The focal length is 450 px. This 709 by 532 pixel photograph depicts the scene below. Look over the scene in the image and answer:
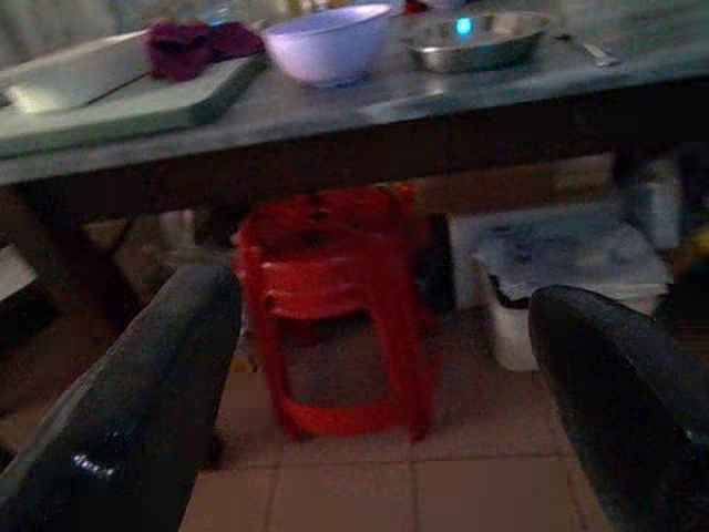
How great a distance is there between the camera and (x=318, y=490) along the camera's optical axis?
2.901ft

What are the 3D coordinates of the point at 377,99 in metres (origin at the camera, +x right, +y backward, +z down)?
(0.019, -0.448, -0.164)

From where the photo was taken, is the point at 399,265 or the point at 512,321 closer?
the point at 399,265

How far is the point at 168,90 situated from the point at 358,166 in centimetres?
25.8

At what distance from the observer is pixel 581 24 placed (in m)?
0.556

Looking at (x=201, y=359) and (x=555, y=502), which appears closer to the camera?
(x=201, y=359)

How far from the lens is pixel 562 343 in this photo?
0.292ft

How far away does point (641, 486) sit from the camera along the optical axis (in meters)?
0.068

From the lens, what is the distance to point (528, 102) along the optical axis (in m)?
0.419

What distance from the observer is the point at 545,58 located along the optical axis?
467mm

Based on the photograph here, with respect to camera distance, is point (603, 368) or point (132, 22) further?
point (132, 22)

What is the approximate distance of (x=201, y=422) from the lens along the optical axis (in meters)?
0.077

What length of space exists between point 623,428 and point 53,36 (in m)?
1.278

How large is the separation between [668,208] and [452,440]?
664 millimetres

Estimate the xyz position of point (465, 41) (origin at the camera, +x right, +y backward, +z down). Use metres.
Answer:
(0.122, -0.514, -0.255)

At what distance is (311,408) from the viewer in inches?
36.61
